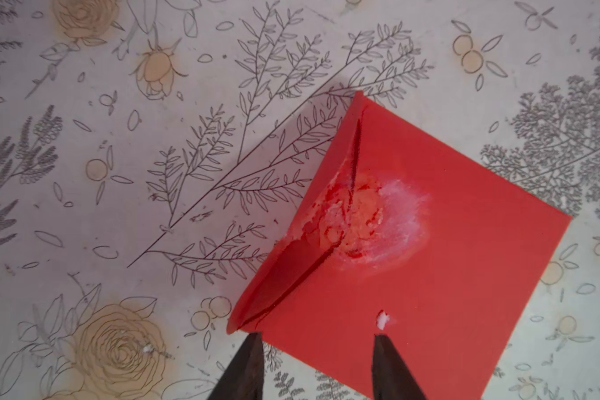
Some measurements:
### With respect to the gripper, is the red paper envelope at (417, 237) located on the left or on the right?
right

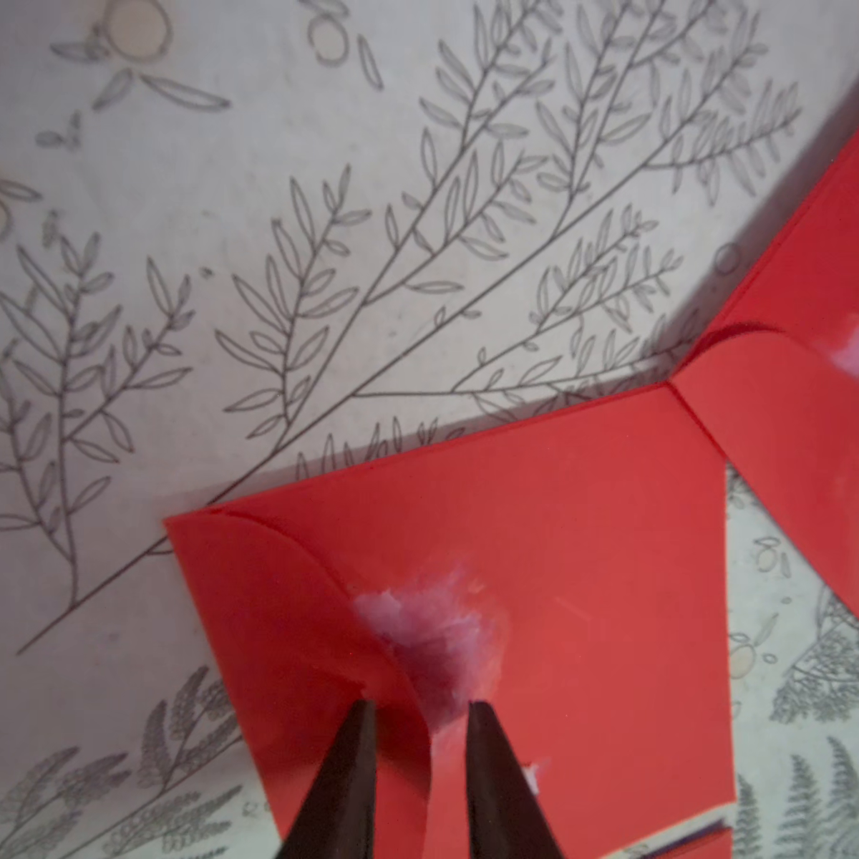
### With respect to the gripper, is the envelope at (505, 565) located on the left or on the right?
right

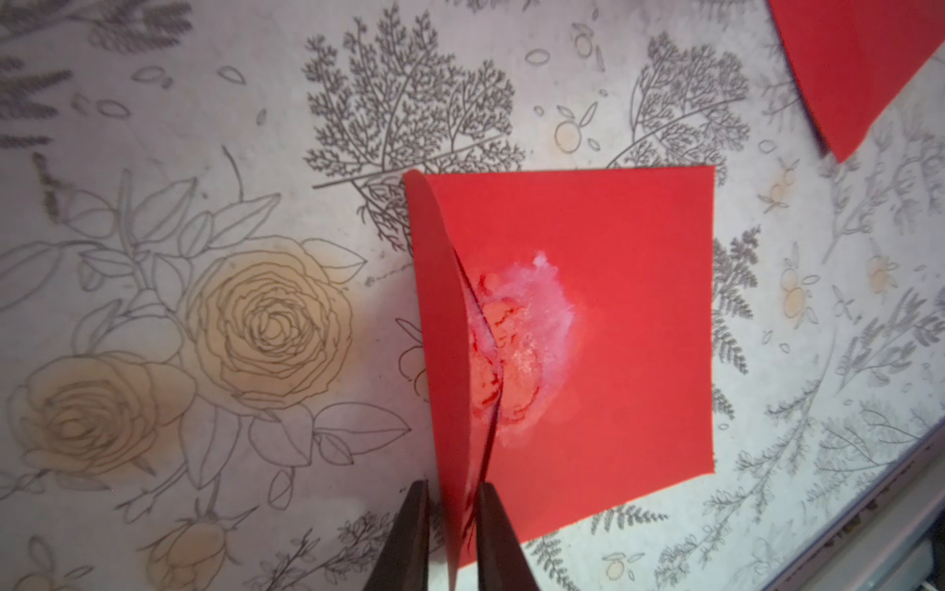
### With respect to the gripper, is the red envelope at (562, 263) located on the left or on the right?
right

